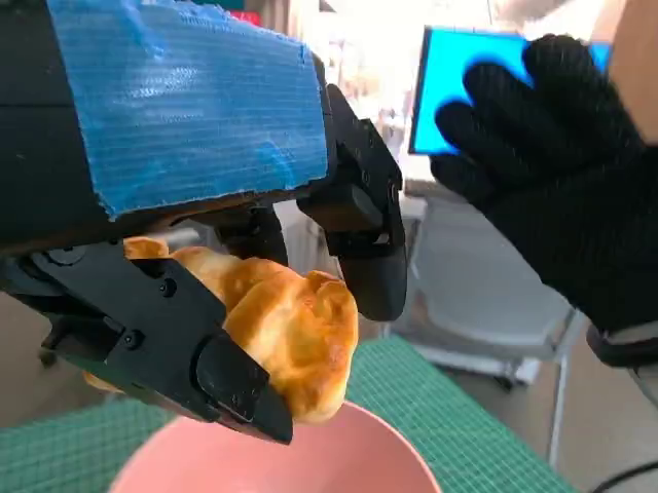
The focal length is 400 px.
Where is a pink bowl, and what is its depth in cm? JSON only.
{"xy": [351, 454], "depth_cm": 30.1}
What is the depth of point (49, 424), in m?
0.376
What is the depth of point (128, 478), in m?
0.224
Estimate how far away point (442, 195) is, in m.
0.959
